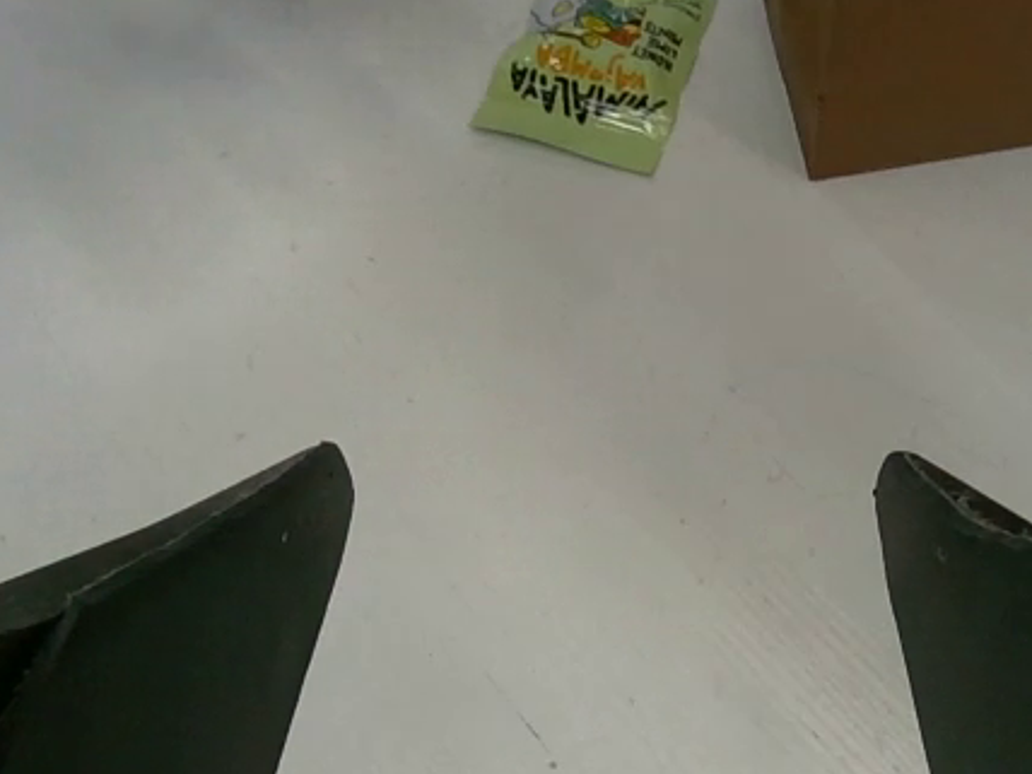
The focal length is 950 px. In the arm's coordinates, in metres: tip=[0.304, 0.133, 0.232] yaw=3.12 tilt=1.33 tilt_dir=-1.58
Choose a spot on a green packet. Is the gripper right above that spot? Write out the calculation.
Green packet: pixel (599, 66)
Where the gripper would land: (668, 666)
Error right in the image ≈ -0.031 m
Error up in the image ≈ 0.265 m
Image right, in the arm's axes = (cos(yaw), sin(yaw)) = (cos(3.12), sin(3.12)) = (-1.000, 0.022)
Image up, in the arm's axes = (-sin(yaw), cos(yaw)) = (-0.022, -1.000)
Move = error right × image right + error up × image up = -0.031 × (-1.000, 0.022) + 0.265 × (-0.022, -1.000) = (0.025, -0.266) m
Target = tip + move = (0.304, 0.133) + (0.025, -0.266) = (0.329, -0.133) m
Length of the move = √(0.025² + (-0.266)²) = 0.267 m
Lined up (within 0.02 m)? 0.267 ≥ 0.02, so no
